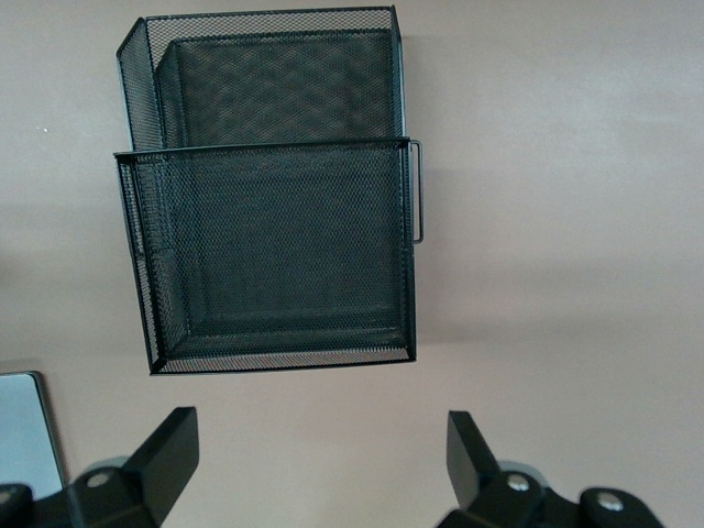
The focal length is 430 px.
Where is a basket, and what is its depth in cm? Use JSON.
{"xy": [299, 274], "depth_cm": 52.1}
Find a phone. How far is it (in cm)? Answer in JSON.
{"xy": [30, 457], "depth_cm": 56.3}
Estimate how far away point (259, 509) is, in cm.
59.2
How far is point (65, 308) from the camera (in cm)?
53.1
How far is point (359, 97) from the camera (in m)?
0.486
